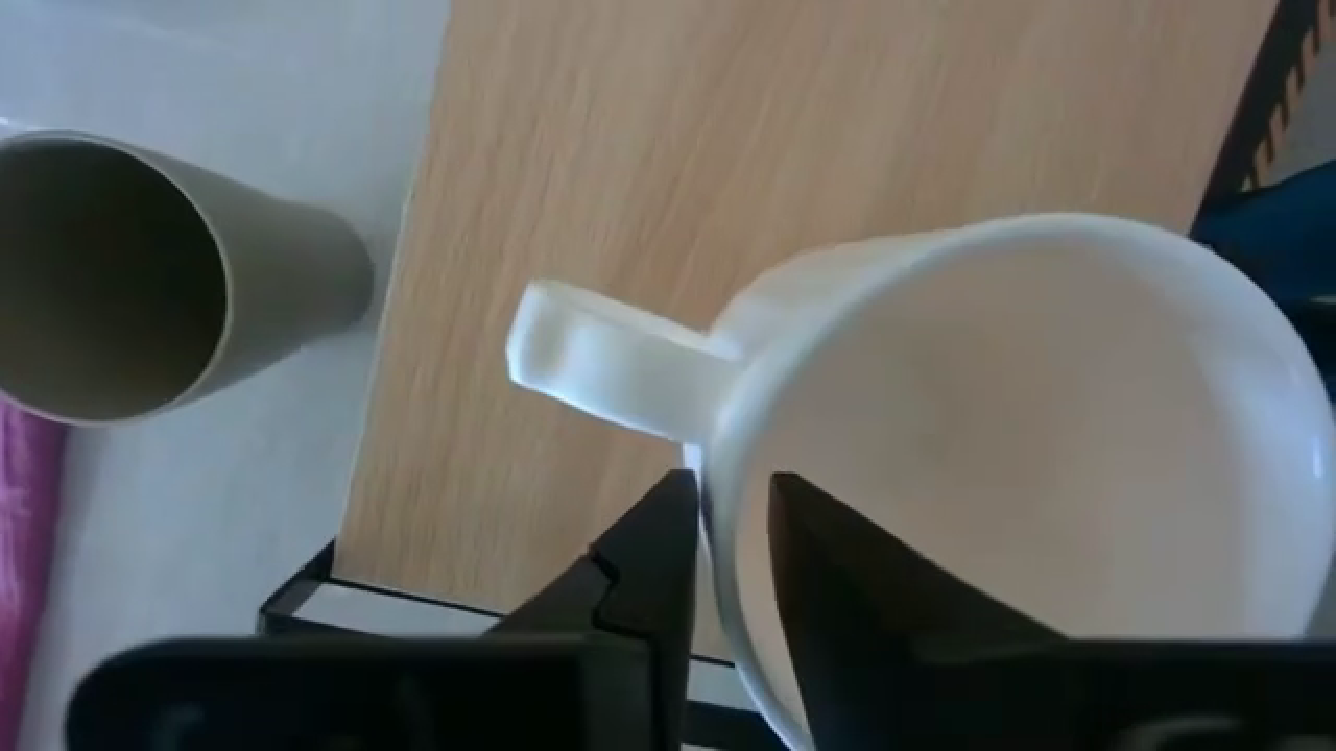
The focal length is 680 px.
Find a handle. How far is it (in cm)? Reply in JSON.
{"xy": [600, 355], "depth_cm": 10.2}
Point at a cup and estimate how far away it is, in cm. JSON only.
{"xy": [178, 274], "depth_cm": 25.0}
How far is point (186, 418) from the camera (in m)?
0.31
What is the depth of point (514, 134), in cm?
16.7
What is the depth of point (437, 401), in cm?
17.5
